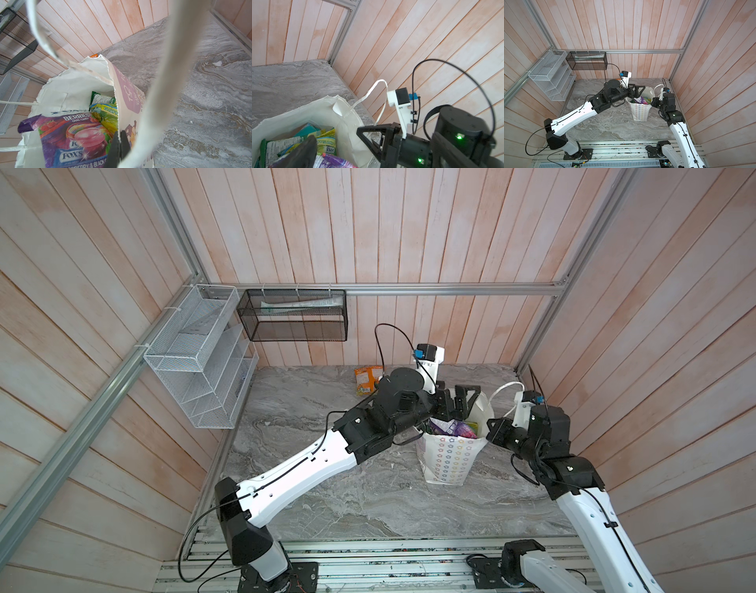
Could you tell me how far to the left or right the purple pouch @ (335, 166) is from the fingers? (Unit: mm) Number only. Use signs: + is right.
-66
Does the hand have to go higher or lower in its camera image to point at the yellow-green pouch @ (328, 143)?
down
How much approach distance remains between the fingertips and the yellow-green pouch @ (328, 143)? (Unit: mm) Number only.
129
